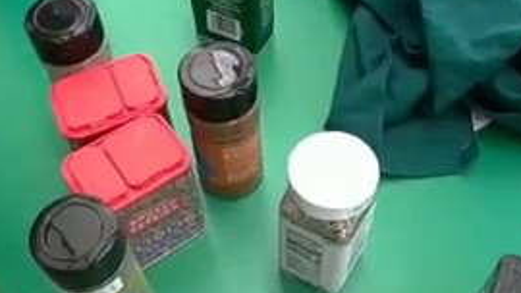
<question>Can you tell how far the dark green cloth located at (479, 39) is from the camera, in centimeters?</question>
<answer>40.3 cm.</answer>
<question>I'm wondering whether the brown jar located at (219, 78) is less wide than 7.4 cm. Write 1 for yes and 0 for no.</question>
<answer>1</answer>
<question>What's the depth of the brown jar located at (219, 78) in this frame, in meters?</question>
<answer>0.345 m.</answer>
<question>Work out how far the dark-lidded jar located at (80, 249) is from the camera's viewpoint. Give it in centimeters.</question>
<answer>29.9 cm.</answer>
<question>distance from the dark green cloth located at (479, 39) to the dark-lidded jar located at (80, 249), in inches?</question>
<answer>11.3 in.</answer>
